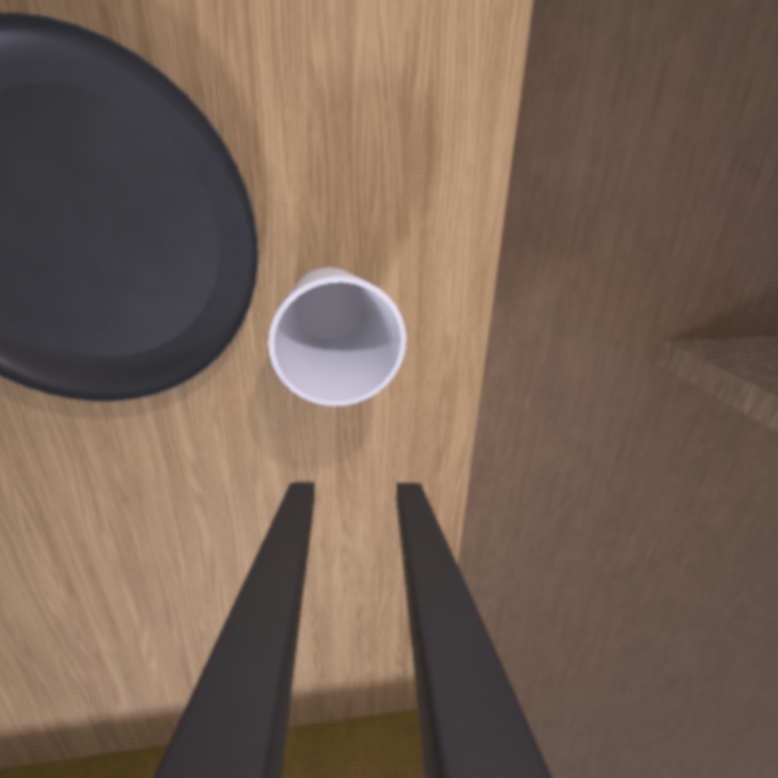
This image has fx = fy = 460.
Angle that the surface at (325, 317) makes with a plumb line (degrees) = 90
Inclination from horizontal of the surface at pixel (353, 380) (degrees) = 81
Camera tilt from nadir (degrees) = 29
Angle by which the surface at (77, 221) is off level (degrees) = 0
